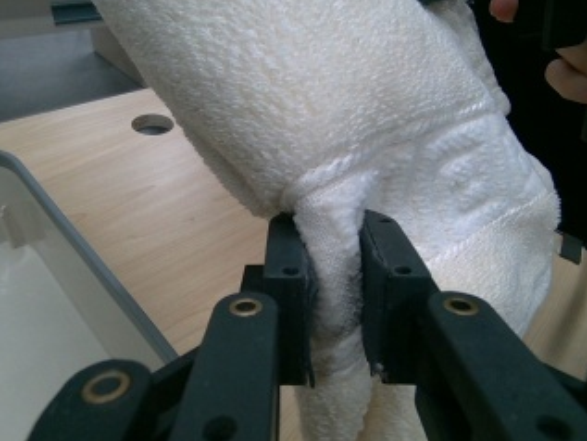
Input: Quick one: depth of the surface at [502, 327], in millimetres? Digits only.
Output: 64
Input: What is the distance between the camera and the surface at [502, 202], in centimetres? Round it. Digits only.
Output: 14
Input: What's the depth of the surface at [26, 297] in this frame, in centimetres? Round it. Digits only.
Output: 29
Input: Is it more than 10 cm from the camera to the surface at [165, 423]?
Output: No.
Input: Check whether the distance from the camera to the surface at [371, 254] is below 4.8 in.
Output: Yes.
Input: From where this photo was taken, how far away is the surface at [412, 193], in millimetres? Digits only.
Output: 116
